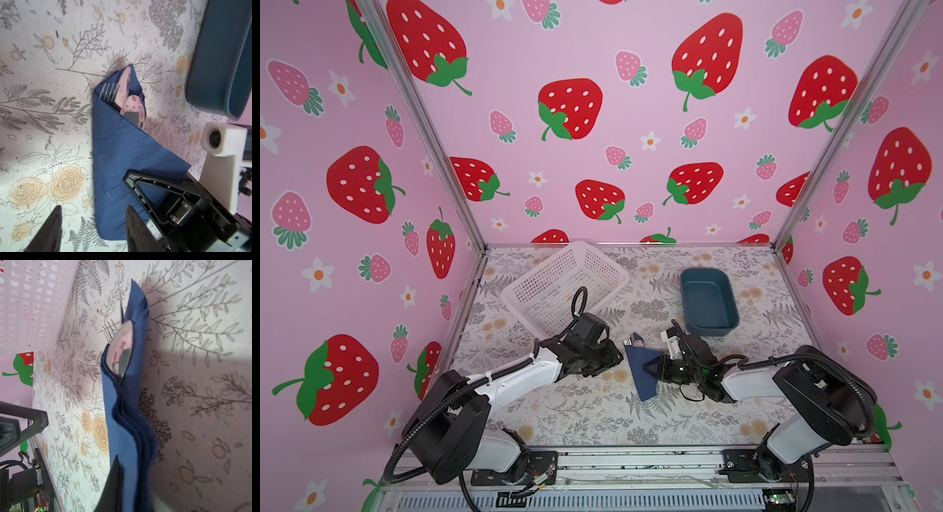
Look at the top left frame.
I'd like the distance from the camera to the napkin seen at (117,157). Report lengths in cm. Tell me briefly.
Estimated at 15.9 cm.

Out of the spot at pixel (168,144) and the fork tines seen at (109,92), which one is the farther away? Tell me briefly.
The spot at pixel (168,144) is deeper.

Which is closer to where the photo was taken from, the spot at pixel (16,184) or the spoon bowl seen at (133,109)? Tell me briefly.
The spot at pixel (16,184) is nearer the lens.

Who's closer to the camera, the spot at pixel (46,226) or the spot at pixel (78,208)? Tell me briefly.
Closer: the spot at pixel (46,226)

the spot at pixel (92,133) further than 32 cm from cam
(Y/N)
N.

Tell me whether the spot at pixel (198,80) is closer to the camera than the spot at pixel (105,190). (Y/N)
N.

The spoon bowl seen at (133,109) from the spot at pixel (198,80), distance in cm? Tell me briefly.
Around 17.0 cm, point to point.

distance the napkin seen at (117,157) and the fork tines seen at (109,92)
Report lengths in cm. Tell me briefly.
The distance is about 6.7 cm.

